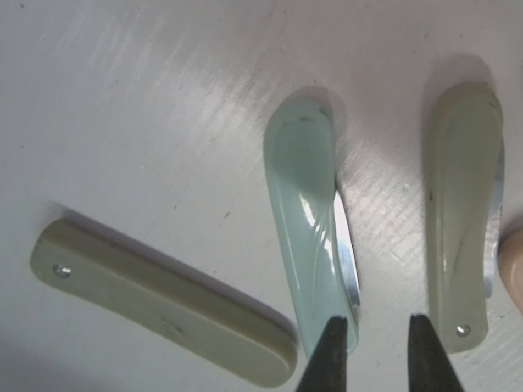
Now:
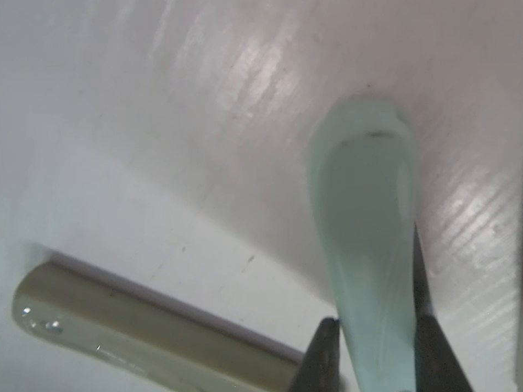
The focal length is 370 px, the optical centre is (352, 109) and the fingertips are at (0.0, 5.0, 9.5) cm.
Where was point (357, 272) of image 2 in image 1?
[294, 221]
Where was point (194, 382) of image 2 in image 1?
[174, 321]
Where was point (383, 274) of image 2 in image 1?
[313, 223]
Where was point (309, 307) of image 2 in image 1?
[269, 258]
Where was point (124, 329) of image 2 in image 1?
[122, 272]
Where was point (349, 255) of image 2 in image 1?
[289, 208]
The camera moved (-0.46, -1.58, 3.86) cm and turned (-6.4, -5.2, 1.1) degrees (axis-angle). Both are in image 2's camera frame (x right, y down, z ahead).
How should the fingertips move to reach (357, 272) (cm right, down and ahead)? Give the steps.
Same point in image 1: (294, 221)
Lens distortion: small
Corrected for the turn = (294, 221) rotated by (6.4, 5.2, -1.1) degrees = (331, 177)
Disparity in y = 177 - 272 = -95 px
Pixels from centre = 177 - 109 = 68 px
Depth = (focal length * move down - pixels from centre * move ahead) / disparity = (370 * (-1.58) - 68 * 3.86) / (-95) = (-584.6 - 262.48) / (-95) = -847.08 / (-95) = 8.9 cm
Right of the camera ~ 0.1 cm
Down from the camera ~ 3.7 cm
From the fingertips = (right, down, depth) - fingertips = (0.1, 3.7, 8.9) - (0.0, 5.0, 9.5) = (0.1, -1.3, -0.6) cm
If I closed now, would that point be between the fingertips? maybe
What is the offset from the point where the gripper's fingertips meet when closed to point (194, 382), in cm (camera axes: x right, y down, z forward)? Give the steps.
Same point in image 1: (174, 321)
Lens distortion: small
Corrected for the turn = (174, 321) rotated by (6.4, 5.2, -1.1) degrees = (225, 265)
Disparity in y = 265 - 382 = -117 px
Pixels from centre = 265 - 109 = 156 px
Depth = (focal length * move down - pixels from centre * move ahead) / disparity = (370 * (-1.58) - 156 * 3.86) / (-117) = (-584.6 - 602.16) / (-117) = -1186.76 / (-117) = 10.1 cm
Right of the camera ~ -4.4 cm
Down from the camera ~ 7.0 cm
From the fingertips = (right, down, depth) - fingertips = (-4.4, 7.0, 10.1) - (0.0, 5.0, 9.5) = (-4.4, 2.0, 0.6) cm
If I closed now, would that point be between the fingertips? no
